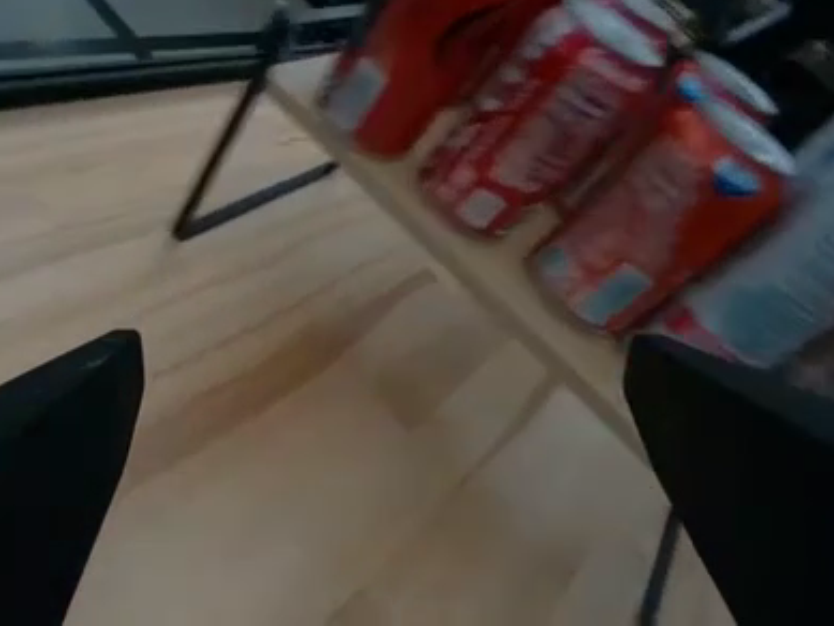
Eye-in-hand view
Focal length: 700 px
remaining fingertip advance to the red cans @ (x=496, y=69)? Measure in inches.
10.3 in
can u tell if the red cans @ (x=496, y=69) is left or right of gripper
Right
